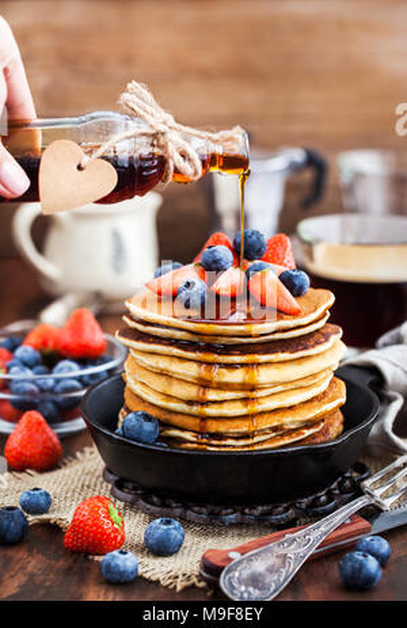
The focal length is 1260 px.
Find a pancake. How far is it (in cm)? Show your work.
Position in the image: (234, 350)
Edge pixels: (125, 345), (339, 337)
Size in pixels = √((339 − 125)² + (345 − 337)²) = 214 px
Physical size ≈ 10.2 cm
Distance from the camera = focal length × physical size ÷ size in pixels = 1260 × 10.2 ÷ 214 = 60.1 cm
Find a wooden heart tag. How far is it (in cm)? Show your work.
Position in the image: (72, 178)
Edge pixels: (40, 178), (115, 177)
Size in pixels = √((115 − 40)² + (178 − 177)²) = 75 px
Physical size ≈ 3.6 cm
Distance from the camera = focal length × physical size ÷ size in pixels = 1260 × 3.6 ÷ 75 = 60.5 cm
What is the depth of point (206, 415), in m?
0.602
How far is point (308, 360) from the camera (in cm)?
61.2
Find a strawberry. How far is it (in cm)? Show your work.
Position in the image: (175, 280)
Edge pixels: (149, 289), (204, 269)
Size in pixels = √((204 − 149)² + (289 − 269)²) = 59 px
Physical size ≈ 2.9 cm
Distance from the camera = focal length × physical size ÷ size in pixels = 1260 × 2.9 ÷ 59 = 61.9 cm
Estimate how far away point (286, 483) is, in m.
0.592
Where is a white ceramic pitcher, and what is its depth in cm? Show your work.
Position in the image: (92, 247)
Edge pixels: (21, 251), (156, 243)
Size in pixels = √((156 − 21)² + (251 − 243)²) = 135 px
Physical size ≈ 10.5 cm
Distance from the camera = focal length × physical size ÷ size in pixels = 1260 × 10.5 ÷ 135 = 98.0 cm
